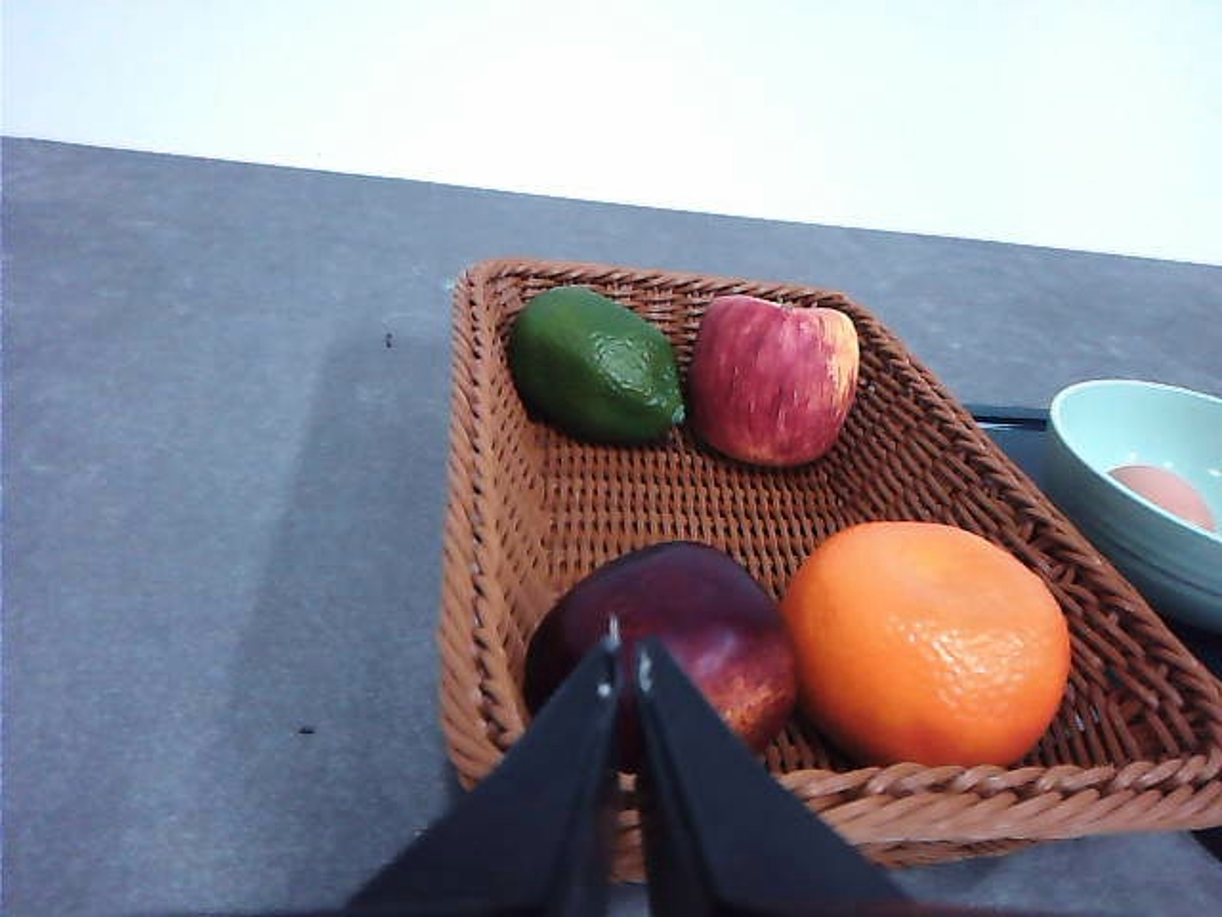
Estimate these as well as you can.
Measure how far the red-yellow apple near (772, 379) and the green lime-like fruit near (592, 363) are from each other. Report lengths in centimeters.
7.2 centimeters
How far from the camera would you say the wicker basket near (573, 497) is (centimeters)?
33.9 centimeters
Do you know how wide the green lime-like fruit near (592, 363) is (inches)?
2.2 inches
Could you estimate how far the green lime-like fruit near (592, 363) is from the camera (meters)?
0.348 meters
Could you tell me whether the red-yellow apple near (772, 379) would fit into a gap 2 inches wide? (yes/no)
no
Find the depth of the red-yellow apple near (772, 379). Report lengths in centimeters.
34.0 centimeters
